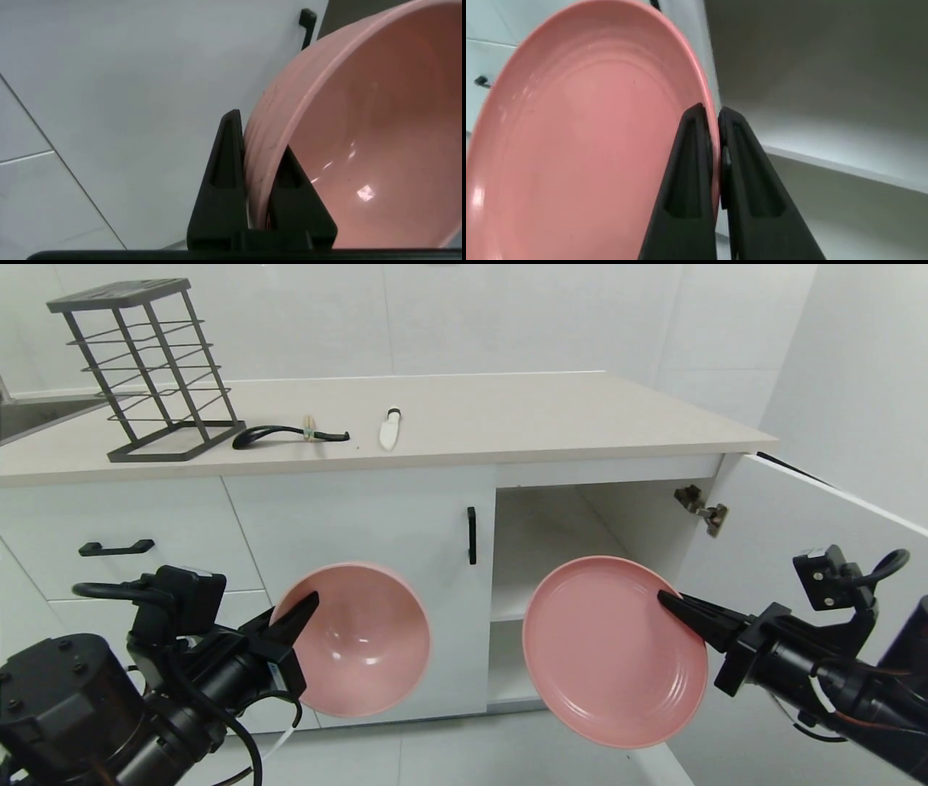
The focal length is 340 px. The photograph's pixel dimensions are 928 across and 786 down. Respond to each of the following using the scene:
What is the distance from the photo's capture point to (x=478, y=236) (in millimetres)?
174

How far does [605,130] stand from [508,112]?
0.207ft

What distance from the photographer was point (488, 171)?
180mm

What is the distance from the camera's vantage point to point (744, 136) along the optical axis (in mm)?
106

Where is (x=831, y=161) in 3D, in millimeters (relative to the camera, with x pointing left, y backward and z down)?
(-173, -437, 41)

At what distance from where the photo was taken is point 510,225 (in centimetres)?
17.5

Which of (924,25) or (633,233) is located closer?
(633,233)

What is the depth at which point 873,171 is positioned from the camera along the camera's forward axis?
0.415 meters

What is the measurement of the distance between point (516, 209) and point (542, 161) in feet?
0.098

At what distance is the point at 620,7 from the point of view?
143 millimetres

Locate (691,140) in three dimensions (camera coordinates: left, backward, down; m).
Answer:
(0.002, -0.105, 0.003)

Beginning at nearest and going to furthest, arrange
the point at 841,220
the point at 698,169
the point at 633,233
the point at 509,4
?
1. the point at 698,169
2. the point at 633,233
3. the point at 509,4
4. the point at 841,220

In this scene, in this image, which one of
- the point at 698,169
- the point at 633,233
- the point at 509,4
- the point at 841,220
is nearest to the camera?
the point at 698,169

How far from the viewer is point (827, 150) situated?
45.0 centimetres

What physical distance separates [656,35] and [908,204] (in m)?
0.667

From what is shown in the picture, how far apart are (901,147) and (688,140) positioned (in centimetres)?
42.0

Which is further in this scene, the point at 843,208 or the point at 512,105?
the point at 843,208

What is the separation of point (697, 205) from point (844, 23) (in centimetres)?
66.4

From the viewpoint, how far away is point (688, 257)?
0.069 m

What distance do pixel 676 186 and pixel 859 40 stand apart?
61.6 cm

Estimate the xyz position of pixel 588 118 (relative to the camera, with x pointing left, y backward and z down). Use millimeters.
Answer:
(54, -164, -6)

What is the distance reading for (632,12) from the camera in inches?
5.52

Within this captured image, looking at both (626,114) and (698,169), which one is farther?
(626,114)
